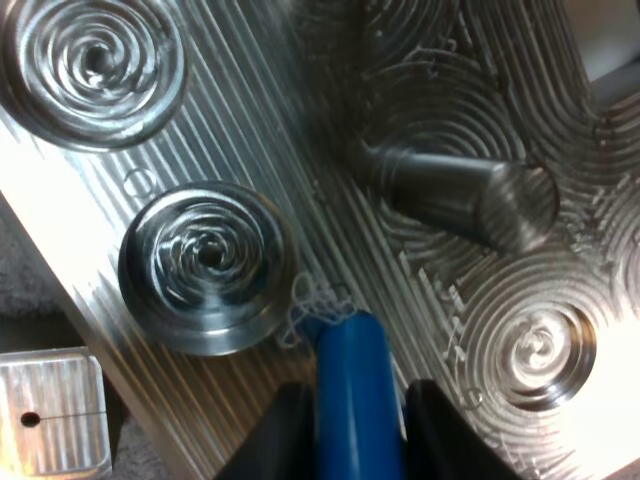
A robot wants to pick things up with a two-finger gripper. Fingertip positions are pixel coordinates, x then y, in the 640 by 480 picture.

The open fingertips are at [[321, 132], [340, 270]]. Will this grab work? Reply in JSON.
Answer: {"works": false, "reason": "misses"}

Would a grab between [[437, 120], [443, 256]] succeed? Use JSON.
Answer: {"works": true}

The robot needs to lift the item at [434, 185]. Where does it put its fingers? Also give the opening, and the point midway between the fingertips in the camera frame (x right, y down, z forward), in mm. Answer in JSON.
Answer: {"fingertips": [[421, 273], [471, 103]], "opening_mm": 39, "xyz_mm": [26, -13, 135]}

